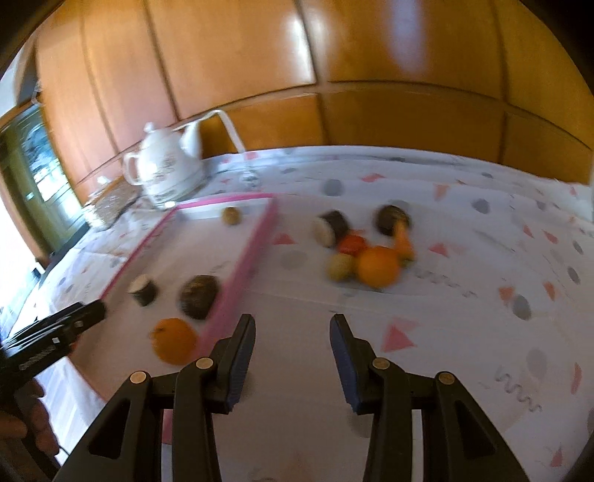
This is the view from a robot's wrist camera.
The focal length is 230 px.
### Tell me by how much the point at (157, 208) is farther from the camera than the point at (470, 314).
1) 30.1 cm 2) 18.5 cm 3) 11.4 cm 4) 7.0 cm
1

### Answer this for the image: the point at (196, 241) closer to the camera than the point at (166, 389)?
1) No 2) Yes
1

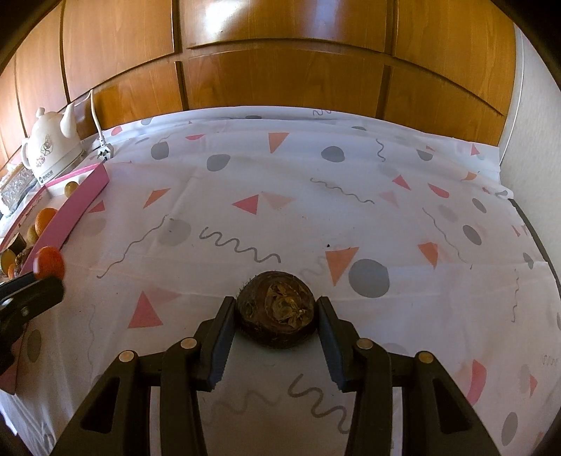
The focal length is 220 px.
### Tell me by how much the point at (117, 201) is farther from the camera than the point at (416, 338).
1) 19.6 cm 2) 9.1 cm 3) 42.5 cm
2

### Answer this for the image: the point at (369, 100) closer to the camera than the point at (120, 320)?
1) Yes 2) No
2

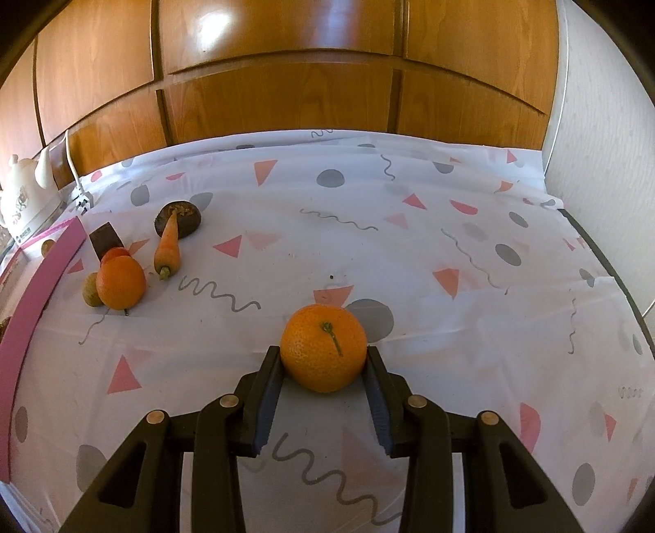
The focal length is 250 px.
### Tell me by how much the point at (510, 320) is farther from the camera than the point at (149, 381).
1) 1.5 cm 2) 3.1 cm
2

